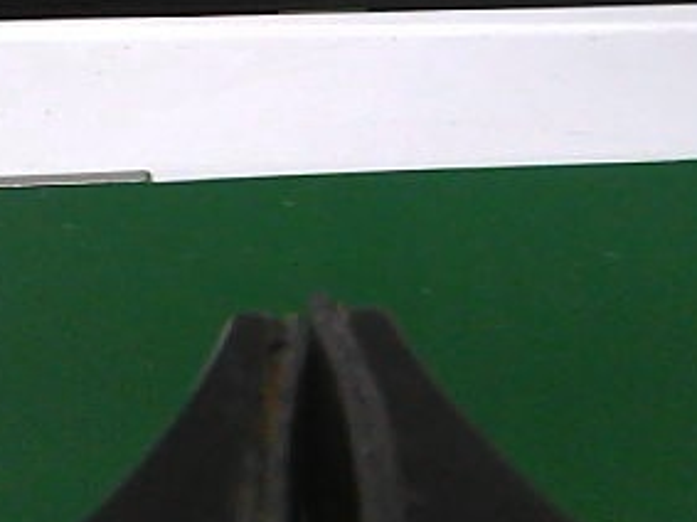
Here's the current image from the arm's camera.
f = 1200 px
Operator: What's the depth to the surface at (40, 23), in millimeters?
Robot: about 569 millimeters
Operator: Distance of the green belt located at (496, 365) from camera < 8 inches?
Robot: no
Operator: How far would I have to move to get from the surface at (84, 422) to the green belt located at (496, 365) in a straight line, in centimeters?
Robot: about 12.0 centimeters
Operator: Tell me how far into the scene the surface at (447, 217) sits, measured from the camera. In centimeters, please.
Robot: about 40.1 centimeters
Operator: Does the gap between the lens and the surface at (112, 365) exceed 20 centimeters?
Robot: yes
